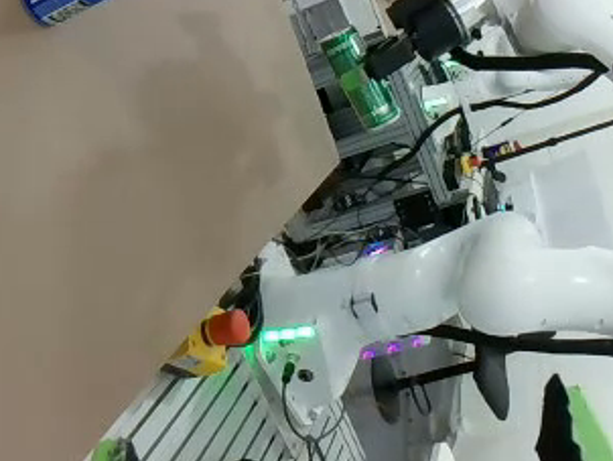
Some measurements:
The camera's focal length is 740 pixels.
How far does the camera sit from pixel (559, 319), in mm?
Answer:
about 839 millimeters
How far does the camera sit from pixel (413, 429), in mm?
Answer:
about 3937 millimeters
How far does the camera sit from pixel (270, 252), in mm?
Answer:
about 1086 millimeters
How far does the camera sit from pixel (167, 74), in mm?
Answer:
about 697 millimeters
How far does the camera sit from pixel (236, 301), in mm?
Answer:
about 943 millimeters
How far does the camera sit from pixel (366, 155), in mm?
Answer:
about 3018 millimeters
